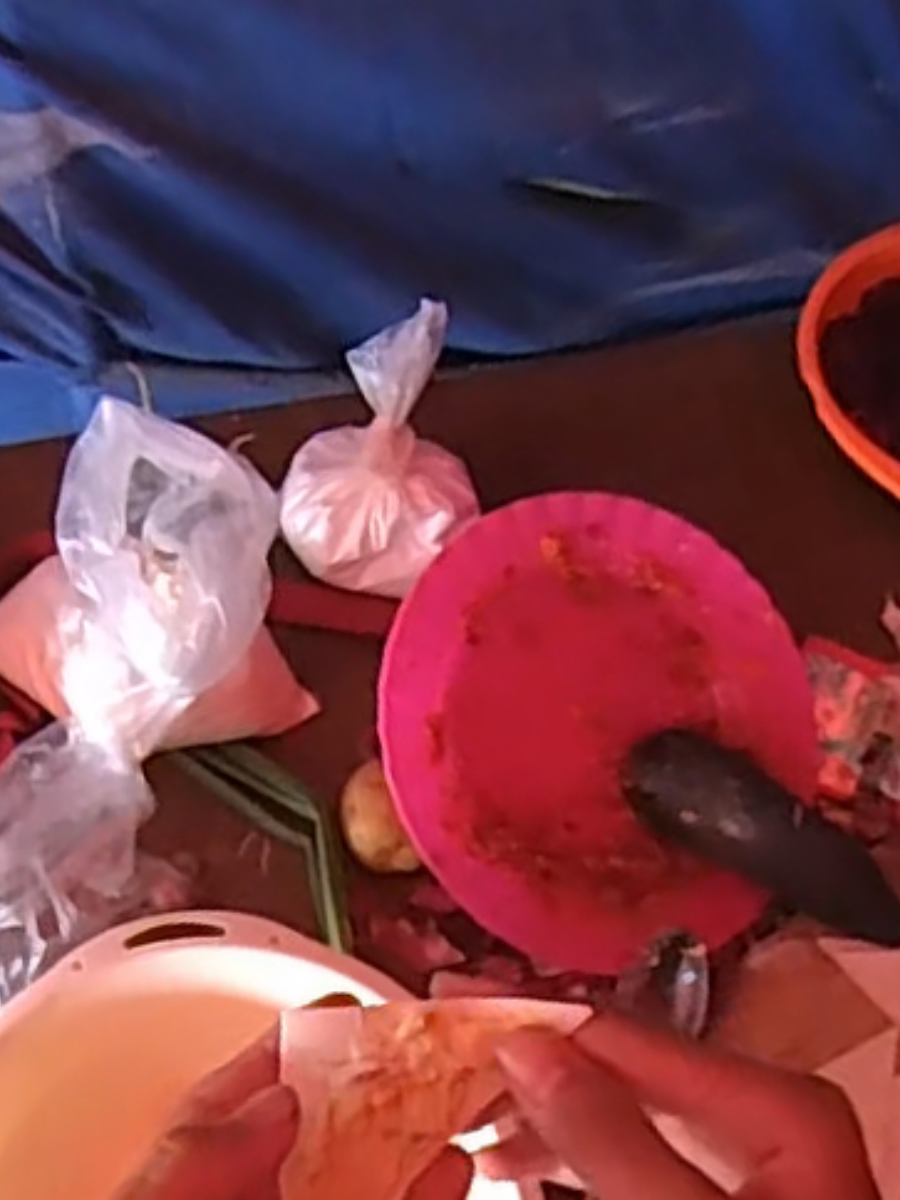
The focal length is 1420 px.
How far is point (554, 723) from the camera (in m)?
0.66
